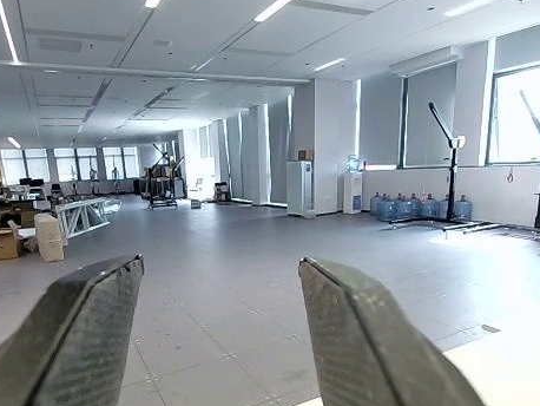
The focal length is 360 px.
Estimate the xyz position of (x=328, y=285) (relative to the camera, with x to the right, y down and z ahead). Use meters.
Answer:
(0.013, 0.018, 0.078)

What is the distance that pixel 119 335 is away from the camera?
75 mm

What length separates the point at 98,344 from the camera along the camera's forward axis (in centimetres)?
6.4

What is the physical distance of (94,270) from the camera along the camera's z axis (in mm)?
73

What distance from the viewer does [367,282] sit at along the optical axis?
0.075 metres

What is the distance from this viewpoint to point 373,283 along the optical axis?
0.246 feet

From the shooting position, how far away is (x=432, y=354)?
0.066 metres

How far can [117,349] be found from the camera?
7.4 cm

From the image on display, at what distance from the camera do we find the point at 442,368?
0.066m

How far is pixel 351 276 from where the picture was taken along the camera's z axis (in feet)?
0.255
